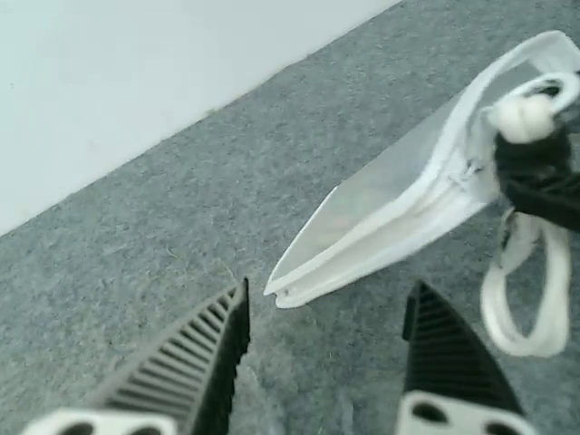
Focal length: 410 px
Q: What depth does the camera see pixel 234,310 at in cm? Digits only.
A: 11.0
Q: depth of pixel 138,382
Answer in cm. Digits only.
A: 8.3
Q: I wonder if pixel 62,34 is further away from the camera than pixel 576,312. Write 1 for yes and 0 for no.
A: 1
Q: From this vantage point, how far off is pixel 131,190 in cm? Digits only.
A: 42.9
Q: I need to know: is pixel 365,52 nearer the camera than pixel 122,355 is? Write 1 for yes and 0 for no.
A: 0
